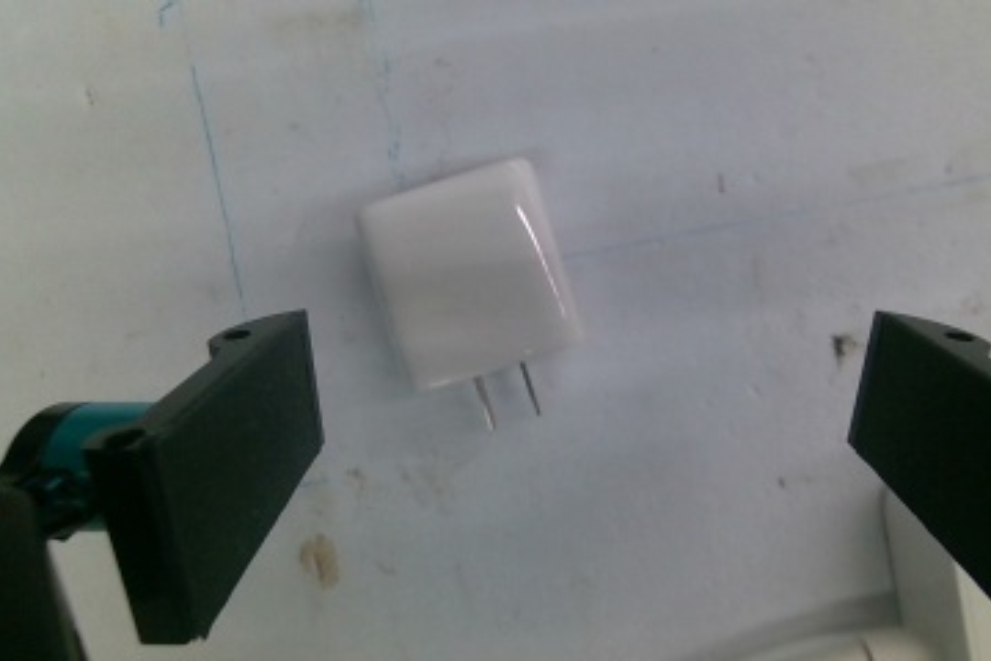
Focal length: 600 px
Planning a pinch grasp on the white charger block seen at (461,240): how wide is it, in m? 0.045 metres
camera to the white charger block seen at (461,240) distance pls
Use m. 0.147 metres
